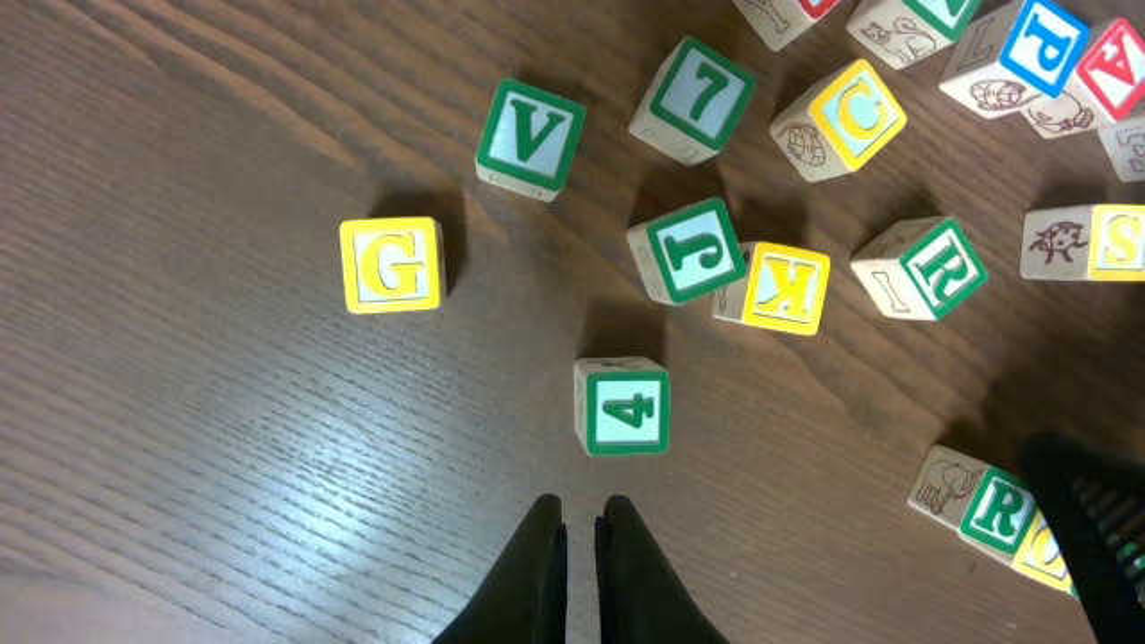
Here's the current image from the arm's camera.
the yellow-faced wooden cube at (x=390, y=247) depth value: 188 millimeters
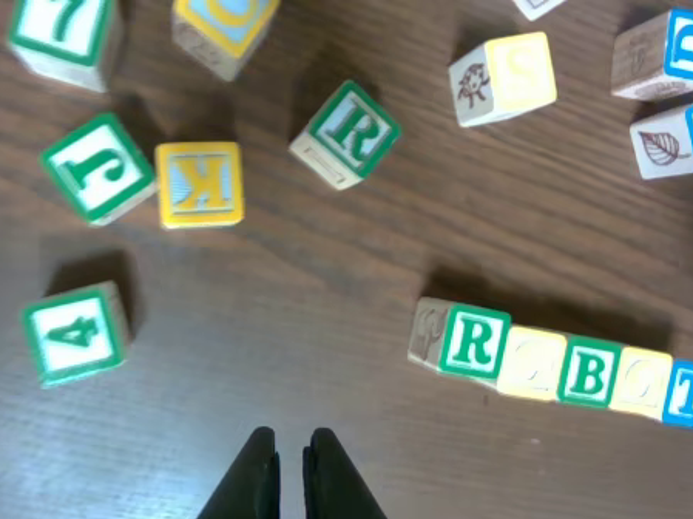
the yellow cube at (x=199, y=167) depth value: 187 millimeters
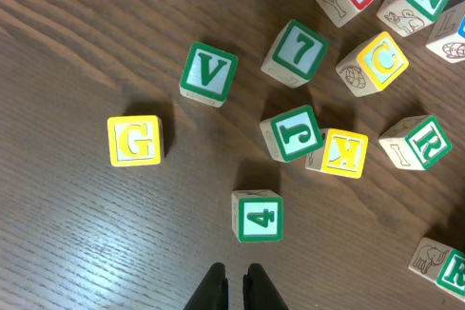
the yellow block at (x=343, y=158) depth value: 210 millimeters
